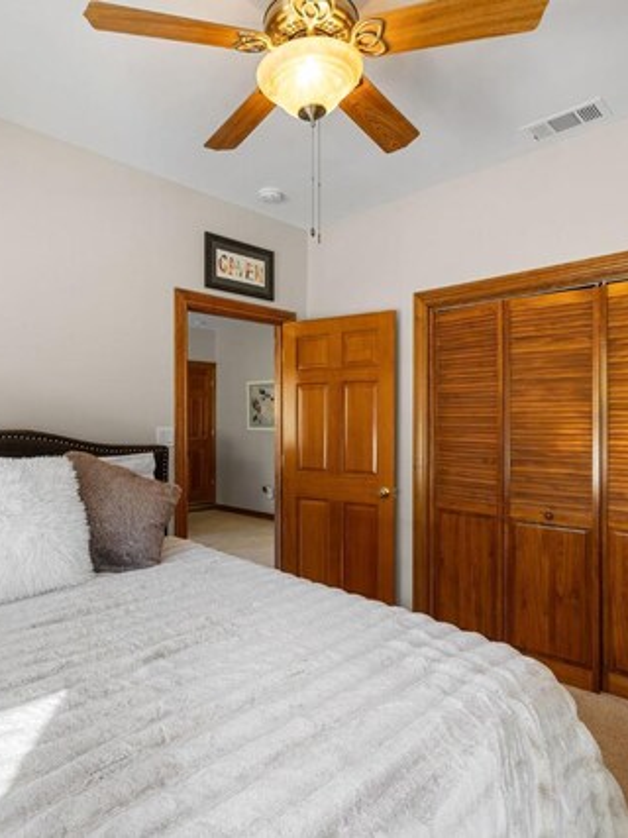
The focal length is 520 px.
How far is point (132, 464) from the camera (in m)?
2.47
